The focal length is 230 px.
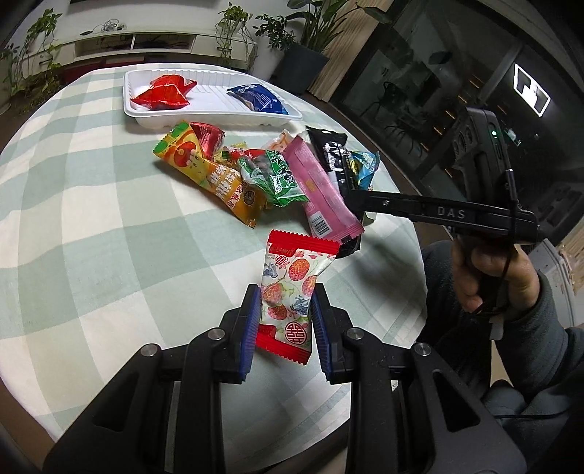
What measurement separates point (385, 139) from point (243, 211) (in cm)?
297.1

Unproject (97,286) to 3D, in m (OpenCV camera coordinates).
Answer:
(-0.132, 0.036, 0.114)

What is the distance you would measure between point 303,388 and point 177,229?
0.16m

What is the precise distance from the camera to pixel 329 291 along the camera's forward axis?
0.668 feet

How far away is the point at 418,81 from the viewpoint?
208.0 cm

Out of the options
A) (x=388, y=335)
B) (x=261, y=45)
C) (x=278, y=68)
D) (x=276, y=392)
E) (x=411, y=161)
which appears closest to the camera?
(x=276, y=392)

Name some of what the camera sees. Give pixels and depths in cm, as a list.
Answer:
- red-and-white strawberry candy packet (292, 270): 11.7 cm
- pink packet (318, 190): 20.7 cm

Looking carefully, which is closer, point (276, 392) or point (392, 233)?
point (276, 392)

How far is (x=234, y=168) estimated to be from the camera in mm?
214

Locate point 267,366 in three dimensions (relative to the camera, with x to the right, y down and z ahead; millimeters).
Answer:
(-13, 93, 139)

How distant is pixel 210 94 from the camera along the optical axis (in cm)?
36.0

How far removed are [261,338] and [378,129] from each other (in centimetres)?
320.0

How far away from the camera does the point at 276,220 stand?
232 millimetres

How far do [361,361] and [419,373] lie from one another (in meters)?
0.02

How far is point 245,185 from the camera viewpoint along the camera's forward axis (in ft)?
0.66

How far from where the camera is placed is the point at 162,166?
0.20 metres

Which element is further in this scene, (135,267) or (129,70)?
(129,70)

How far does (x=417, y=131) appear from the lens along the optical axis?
2327 millimetres
